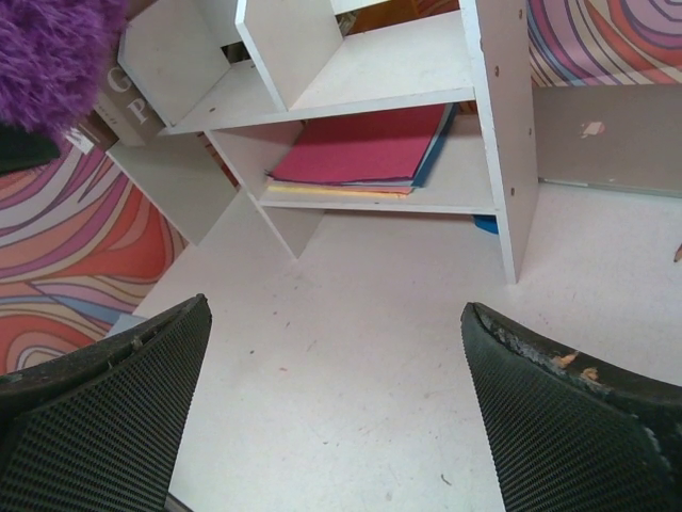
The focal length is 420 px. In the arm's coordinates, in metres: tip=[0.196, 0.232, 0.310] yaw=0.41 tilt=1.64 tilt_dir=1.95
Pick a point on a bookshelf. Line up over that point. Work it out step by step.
Bookshelf: pixel (309, 72)
Spot straight below the gripper: below the image
Error right in the image ≈ -0.052 m
Error up in the image ≈ 0.350 m
Image right, in the arm's axes = (cos(yaw), sin(yaw)) = (cos(0.41), sin(0.41)) = (0.917, 0.399)
Image up, in the arm's axes = (-sin(yaw), cos(yaw)) = (-0.399, 0.917)
Move = error right × image right + error up × image up = -0.052 × (0.917, 0.399) + 0.350 × (-0.399, 0.917) = (-0.187, 0.300) m
Target = tip + move = (0.196, 0.232) + (-0.187, 0.300) = (0.009, 0.532) m
Length of the move = √((-0.187)² + 0.300²) = 0.354 m
Lined up before the move (within 0.02 m)? 0.354 ≥ 0.02, so no
